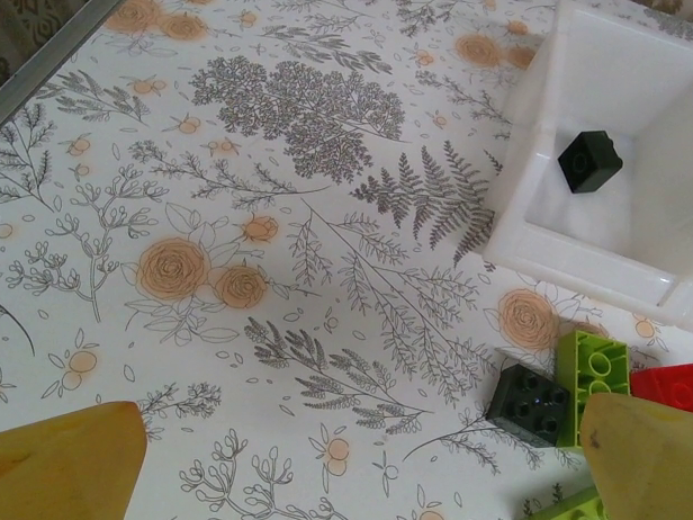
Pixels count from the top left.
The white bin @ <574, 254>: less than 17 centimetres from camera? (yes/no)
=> no
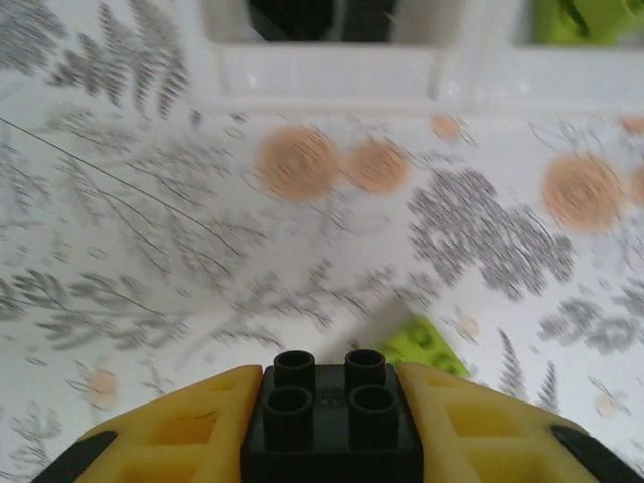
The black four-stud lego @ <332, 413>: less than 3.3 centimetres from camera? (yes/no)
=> no
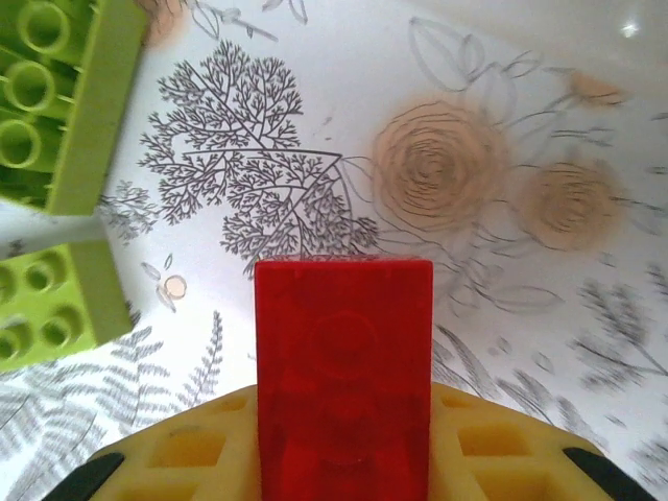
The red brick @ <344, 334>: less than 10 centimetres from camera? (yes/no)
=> yes
